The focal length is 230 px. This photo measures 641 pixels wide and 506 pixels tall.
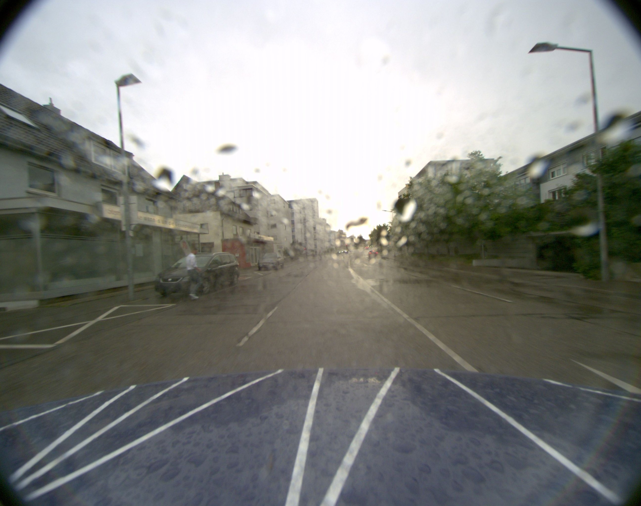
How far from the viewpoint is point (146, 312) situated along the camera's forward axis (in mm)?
6988

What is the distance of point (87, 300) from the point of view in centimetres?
877

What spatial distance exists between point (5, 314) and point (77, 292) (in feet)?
5.44

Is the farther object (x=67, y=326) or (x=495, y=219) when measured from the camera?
(x=495, y=219)

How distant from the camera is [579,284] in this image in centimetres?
886

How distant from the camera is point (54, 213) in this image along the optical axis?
7.61 metres

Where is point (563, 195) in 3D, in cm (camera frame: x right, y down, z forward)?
(994, -248, 923)

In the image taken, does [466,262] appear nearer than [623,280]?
No

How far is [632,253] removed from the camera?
764 centimetres

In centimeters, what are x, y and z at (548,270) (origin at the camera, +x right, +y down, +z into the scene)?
(1631, 108, 1616)

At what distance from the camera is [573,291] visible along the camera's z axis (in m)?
7.55

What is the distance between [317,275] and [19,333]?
1333 centimetres

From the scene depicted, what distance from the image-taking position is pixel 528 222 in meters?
16.6

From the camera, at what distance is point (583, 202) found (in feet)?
28.3

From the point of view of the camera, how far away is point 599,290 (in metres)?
7.45

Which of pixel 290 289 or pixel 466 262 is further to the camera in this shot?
pixel 466 262

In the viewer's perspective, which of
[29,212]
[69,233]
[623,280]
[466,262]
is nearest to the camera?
[29,212]

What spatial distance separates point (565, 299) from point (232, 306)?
10.5 meters

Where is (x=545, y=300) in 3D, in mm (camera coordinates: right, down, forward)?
(6775, 1364, 6805)

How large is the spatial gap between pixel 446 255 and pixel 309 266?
16.1 metres

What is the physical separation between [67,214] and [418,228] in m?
27.4

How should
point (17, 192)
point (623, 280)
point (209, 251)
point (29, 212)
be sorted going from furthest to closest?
point (209, 251) > point (17, 192) > point (623, 280) > point (29, 212)

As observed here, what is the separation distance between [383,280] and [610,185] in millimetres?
9029
